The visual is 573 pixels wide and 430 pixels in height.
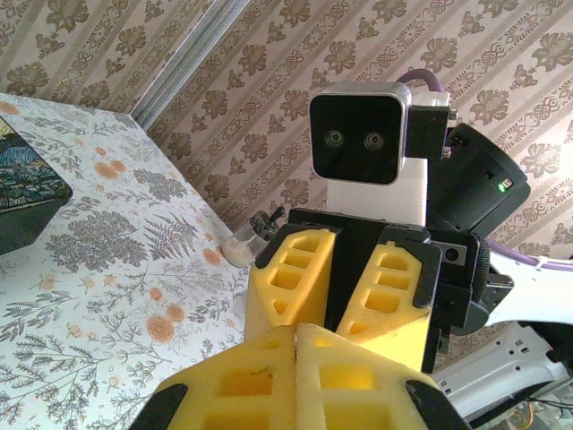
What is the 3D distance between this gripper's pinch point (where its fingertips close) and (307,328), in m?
0.010

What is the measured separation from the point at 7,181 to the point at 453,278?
0.391 metres

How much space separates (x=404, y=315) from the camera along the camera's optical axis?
4.34 inches

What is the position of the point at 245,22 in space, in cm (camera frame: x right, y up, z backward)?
(-9.7, 42.7, -76.8)

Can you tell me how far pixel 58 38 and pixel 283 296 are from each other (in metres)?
0.660

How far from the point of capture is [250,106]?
0.795 metres

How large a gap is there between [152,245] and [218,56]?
18.85 inches

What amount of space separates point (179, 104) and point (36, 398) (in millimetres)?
691

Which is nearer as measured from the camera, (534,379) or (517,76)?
(534,379)

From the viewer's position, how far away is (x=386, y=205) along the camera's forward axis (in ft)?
0.576

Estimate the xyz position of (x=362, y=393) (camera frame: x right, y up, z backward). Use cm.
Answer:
(1.3, -3.1, -6.0)

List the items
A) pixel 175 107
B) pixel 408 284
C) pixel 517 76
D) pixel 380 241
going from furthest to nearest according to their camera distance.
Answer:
pixel 175 107 > pixel 517 76 > pixel 380 241 > pixel 408 284

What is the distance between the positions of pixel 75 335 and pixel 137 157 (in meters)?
0.433

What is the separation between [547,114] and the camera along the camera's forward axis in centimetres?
64.2

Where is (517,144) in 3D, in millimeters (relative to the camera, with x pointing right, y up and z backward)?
(437, 136, -663)

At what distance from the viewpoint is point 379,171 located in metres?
0.162

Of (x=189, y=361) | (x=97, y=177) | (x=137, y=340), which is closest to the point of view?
(x=137, y=340)

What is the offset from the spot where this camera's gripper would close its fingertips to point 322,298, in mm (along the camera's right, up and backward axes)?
(12, -1, -55)

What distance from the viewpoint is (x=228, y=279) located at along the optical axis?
65.2cm

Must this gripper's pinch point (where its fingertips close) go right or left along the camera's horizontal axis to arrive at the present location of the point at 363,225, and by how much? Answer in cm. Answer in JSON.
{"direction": "right", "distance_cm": 3.4}

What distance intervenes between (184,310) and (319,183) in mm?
404

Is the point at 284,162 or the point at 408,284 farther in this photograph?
the point at 284,162

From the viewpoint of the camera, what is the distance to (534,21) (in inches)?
24.59

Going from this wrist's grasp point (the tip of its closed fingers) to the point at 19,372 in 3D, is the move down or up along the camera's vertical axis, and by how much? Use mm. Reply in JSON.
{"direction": "down", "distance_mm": 106}

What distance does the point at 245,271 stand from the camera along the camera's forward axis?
719 millimetres

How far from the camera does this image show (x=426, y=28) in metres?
0.673

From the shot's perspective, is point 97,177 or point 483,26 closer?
point 97,177
